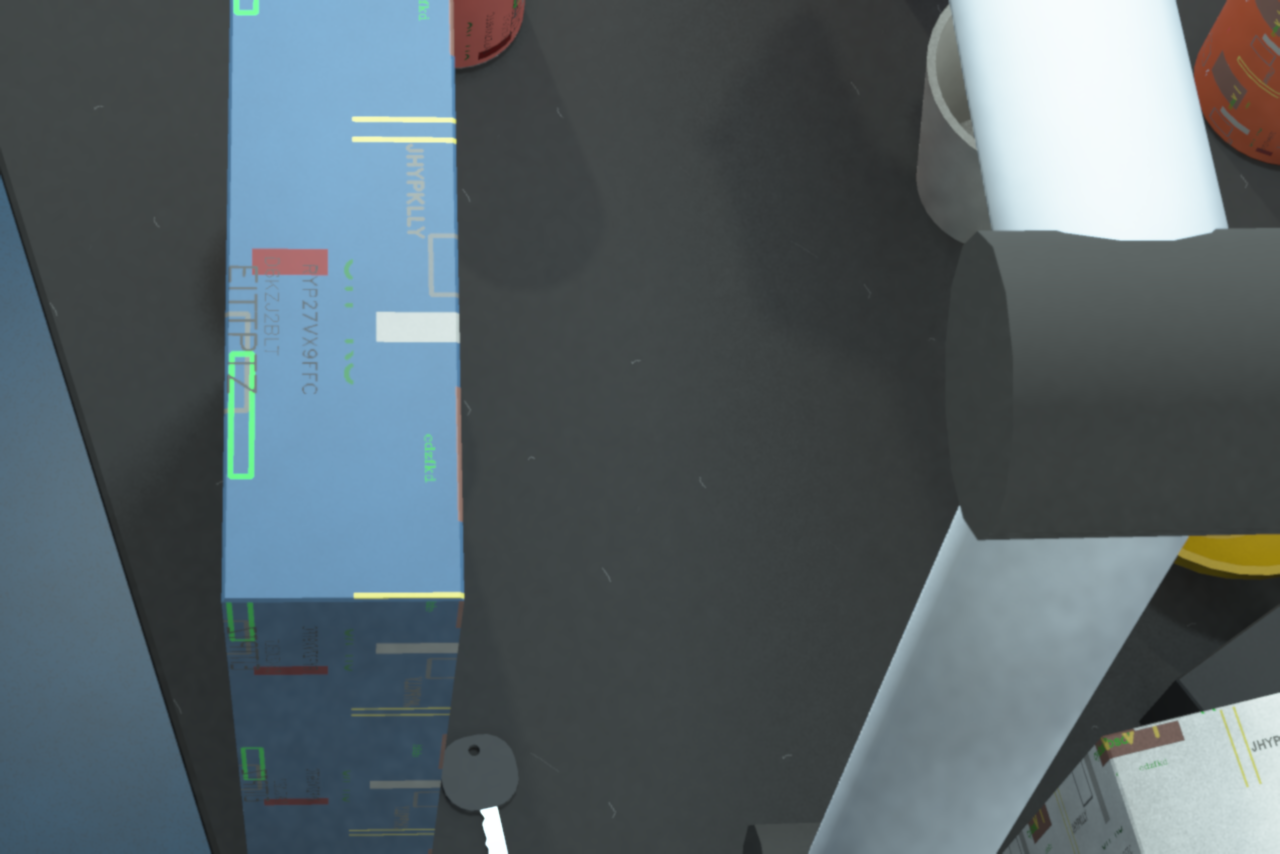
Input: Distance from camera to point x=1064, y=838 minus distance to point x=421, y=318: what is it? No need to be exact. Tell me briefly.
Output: 8 inches more distance.
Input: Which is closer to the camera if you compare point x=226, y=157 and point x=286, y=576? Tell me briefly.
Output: Point x=286, y=576 is in front.
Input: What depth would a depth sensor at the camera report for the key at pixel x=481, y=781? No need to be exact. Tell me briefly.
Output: Roughly 39 inches from the viewpoint.
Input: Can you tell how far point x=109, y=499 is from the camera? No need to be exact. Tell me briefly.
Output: About 40 inches.
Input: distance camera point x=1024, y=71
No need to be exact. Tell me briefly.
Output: 21 inches or so.
